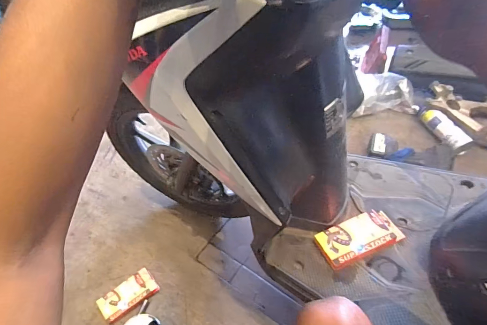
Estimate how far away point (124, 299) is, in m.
0.928
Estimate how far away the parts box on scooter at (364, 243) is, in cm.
64.3
